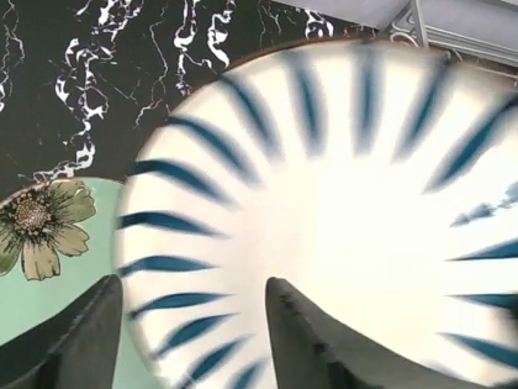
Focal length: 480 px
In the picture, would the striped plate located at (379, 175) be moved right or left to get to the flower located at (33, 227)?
Left
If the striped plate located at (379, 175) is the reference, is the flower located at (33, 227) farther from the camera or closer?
Farther
